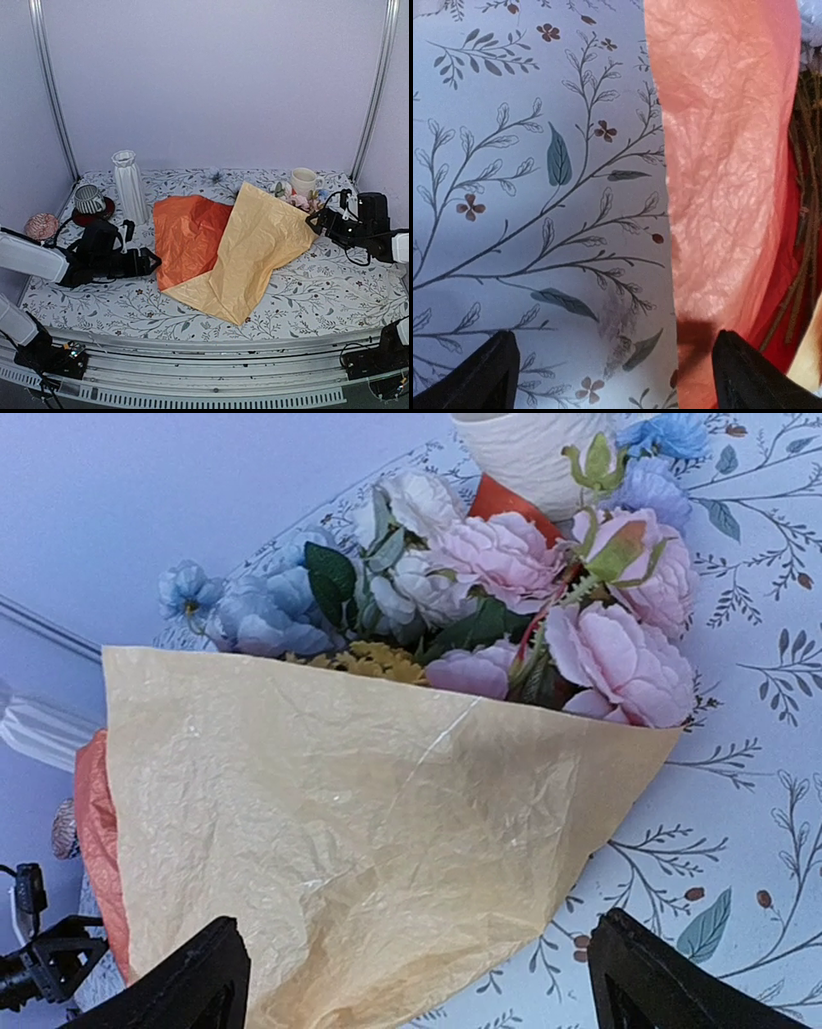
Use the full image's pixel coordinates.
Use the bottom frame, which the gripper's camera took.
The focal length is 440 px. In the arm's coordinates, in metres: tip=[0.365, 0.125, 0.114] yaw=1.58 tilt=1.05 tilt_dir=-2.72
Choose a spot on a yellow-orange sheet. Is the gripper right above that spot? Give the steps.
Yellow-orange sheet: at (360, 824)
Where the gripper would land: (542, 927)
Gap right in the picture ≈ -0.063 m
Gap up in the picture ≈ 0.048 m
Picture right, in the arm's axes = (cos(yaw), sin(yaw)) = (cos(1.58), sin(1.58)) = (-0.009, 1.000)
Picture up, in the arm's axes = (-sin(yaw), cos(yaw)) = (-1.000, -0.009)
Move = gap right × picture right + gap up × picture up = -0.063 × (-0.009, 1.000) + 0.048 × (-1.000, -0.009) = (-0.047, -0.063) m
New position = tip + move = (0.365, 0.125) + (-0.047, -0.063) = (0.318, 0.062) m
Length of the move = √((-0.047)² + (-0.063)²) = 0.079 m
Lined up (within 0.02 m)? 0.079 ≥ 0.02, so no
